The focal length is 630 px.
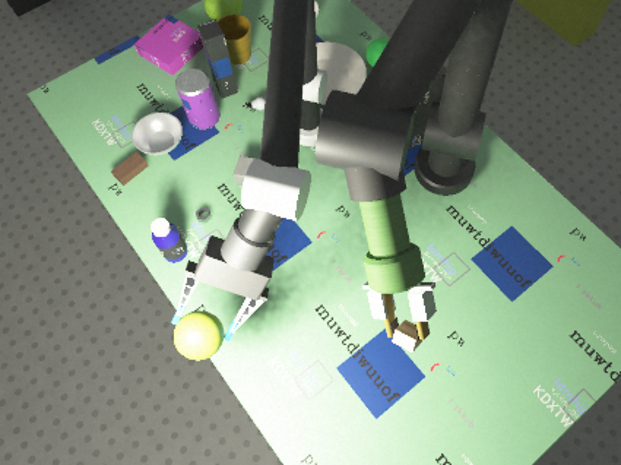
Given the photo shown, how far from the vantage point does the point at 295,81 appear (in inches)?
31.15

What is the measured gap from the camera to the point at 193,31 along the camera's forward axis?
4.533 ft

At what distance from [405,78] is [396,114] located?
43 mm

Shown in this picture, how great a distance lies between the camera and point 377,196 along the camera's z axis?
70.6 cm

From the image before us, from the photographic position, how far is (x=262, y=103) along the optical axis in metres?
1.30

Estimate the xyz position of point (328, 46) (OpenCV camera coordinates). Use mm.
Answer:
(39, -414, 1368)

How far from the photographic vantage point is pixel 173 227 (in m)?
1.12

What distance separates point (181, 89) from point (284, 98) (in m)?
0.49

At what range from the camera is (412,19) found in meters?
0.68

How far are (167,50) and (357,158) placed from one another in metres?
0.82

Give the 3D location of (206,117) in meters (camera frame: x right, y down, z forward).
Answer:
(-0.209, -0.233, 1.273)

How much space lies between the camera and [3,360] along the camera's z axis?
202.6cm

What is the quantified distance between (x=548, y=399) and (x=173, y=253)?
0.70m

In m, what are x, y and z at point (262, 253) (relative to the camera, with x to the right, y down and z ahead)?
(-0.060, 0.026, 0.802)

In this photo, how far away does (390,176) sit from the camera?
69.9 centimetres

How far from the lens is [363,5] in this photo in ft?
8.44
